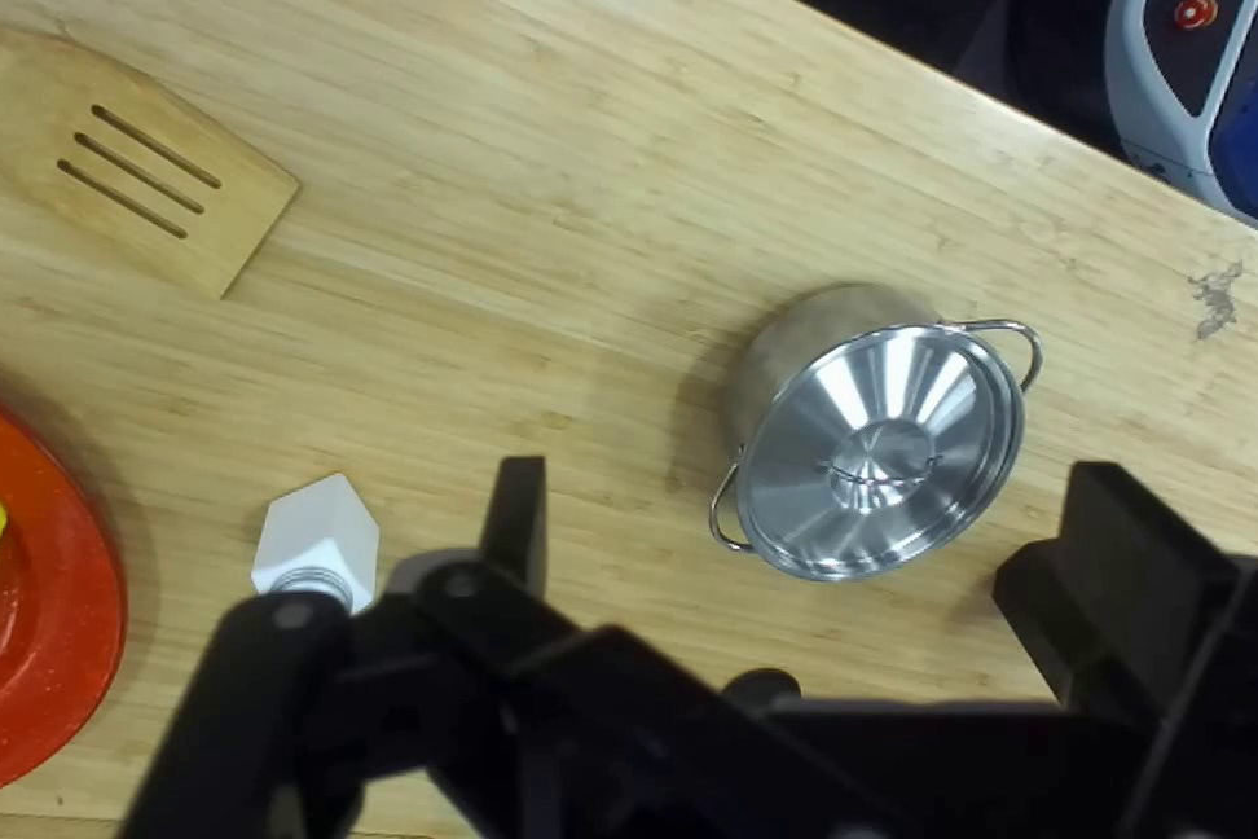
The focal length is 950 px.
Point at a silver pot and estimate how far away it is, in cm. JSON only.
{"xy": [872, 396], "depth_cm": 36.8}
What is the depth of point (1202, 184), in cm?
106.1
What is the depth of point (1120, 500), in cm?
14.2
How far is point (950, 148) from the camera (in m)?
0.390
